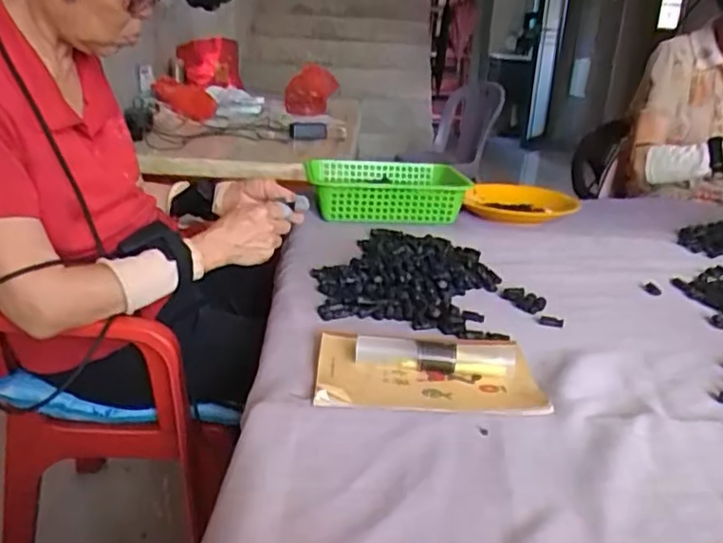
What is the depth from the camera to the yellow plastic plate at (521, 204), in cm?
123.3
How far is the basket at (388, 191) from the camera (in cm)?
119.4
